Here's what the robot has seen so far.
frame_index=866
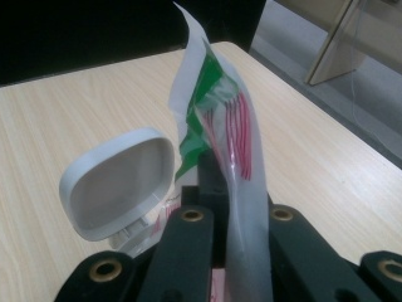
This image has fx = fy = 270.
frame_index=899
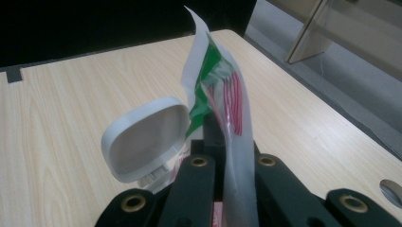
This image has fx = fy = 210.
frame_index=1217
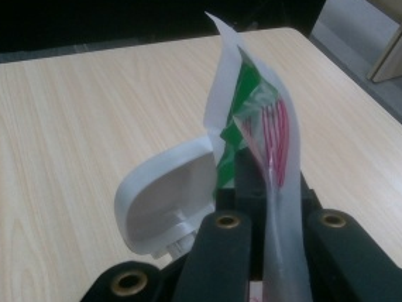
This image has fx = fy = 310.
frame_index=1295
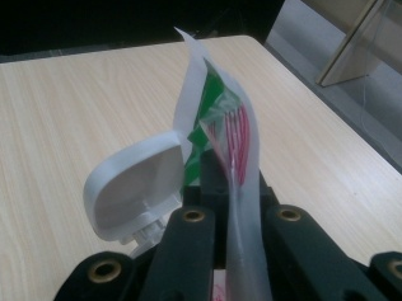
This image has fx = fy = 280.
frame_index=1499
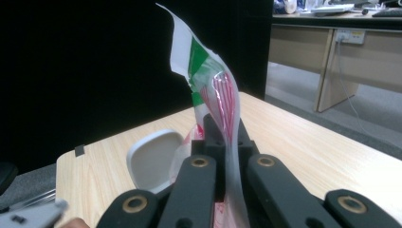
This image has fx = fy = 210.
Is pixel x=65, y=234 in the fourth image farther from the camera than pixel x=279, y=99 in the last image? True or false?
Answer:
false
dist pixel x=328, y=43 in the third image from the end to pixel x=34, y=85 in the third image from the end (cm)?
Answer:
196.2
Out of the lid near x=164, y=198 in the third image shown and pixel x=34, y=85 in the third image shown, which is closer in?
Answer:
lid near x=164, y=198 in the third image shown
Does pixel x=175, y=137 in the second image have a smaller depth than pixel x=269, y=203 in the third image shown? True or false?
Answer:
false
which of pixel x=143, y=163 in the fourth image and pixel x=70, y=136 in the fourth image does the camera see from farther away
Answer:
pixel x=70, y=136 in the fourth image
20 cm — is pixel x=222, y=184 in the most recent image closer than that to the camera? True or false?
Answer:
true
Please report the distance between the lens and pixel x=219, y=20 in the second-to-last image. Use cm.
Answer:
113.7
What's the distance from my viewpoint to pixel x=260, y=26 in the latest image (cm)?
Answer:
127.1
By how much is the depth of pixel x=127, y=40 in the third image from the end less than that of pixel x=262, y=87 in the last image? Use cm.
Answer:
72.2
